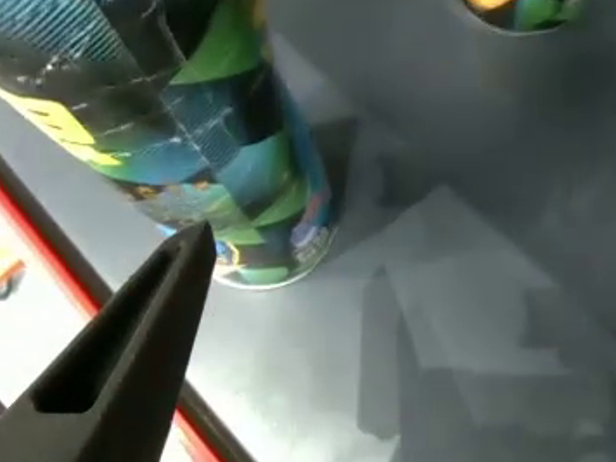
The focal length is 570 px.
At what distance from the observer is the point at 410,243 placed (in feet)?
0.842

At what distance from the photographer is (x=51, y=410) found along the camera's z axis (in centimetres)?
8.0

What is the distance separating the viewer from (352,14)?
0.292 meters

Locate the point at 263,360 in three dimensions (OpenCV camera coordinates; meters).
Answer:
(-0.018, 0.058, 0.254)

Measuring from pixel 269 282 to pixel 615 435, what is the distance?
160mm

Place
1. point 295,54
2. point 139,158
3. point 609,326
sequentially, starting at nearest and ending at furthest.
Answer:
point 139,158, point 609,326, point 295,54

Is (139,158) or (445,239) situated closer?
(139,158)

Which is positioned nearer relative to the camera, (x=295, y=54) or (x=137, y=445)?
(x=137, y=445)

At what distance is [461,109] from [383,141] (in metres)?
0.041

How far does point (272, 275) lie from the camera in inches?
9.37

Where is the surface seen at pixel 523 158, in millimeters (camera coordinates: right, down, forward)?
(103, -35, 260)

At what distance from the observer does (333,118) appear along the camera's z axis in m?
0.281

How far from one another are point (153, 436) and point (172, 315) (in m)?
0.020

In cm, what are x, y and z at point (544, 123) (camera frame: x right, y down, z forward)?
(11.5, -5.3, 26.4)

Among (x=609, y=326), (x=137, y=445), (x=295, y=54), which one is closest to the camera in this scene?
(x=137, y=445)

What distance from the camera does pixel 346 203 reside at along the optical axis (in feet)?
0.878

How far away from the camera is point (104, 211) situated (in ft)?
0.935

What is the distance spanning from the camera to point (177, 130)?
13.1 cm

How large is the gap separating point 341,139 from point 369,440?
0.140 metres

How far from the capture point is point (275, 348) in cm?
25.4

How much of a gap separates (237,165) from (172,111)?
3.1 centimetres

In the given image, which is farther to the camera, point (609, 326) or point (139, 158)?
point (609, 326)

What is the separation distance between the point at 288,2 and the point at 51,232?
16.3cm
